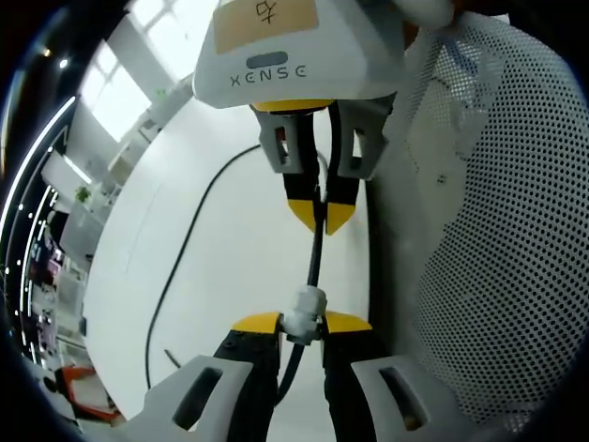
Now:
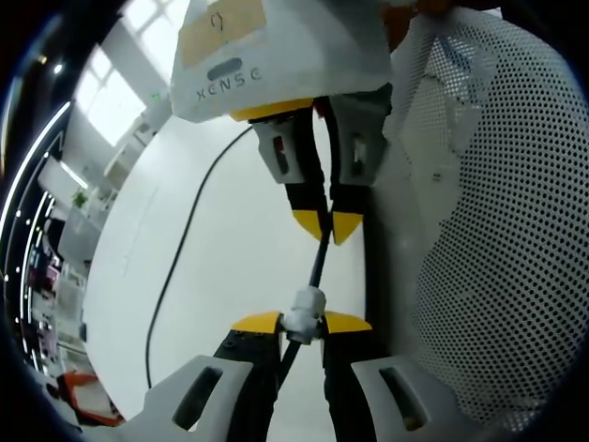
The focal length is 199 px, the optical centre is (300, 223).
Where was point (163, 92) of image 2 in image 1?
[169, 89]
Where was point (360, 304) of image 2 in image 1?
[363, 305]
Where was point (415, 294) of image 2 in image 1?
[417, 296]
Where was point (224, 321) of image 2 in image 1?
[226, 321]
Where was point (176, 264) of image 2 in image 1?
[180, 261]
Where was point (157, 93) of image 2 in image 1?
[162, 90]
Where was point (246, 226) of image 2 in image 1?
[250, 225]
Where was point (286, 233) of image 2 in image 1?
[290, 232]
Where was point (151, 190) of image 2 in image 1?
[155, 186]
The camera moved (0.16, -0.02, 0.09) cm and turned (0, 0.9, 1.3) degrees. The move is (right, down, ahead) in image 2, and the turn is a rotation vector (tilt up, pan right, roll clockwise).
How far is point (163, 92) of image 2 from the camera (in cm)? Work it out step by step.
Match in image 1: (169, 89)
Lens distortion: too large to triangulate
Depth by eye ≈ 186.4 cm
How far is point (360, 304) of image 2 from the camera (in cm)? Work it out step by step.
Match in image 1: (363, 305)
Lens distortion: too large to triangulate
Depth by eye ≈ 18.1 cm
